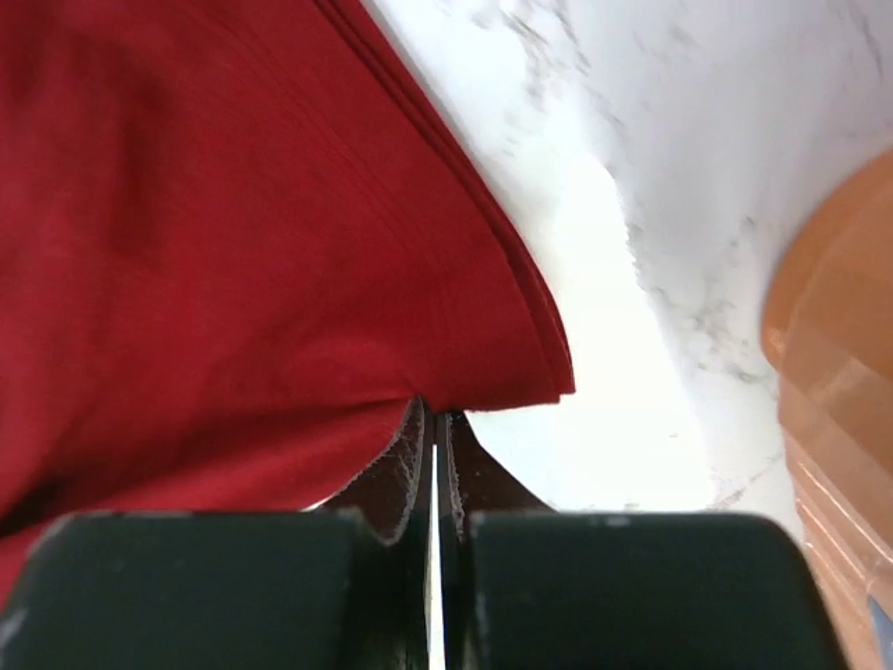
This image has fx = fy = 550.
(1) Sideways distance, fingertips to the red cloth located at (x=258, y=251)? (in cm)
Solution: Left: 5.6 cm
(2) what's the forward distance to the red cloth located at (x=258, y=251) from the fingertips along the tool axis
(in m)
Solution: 0.050 m
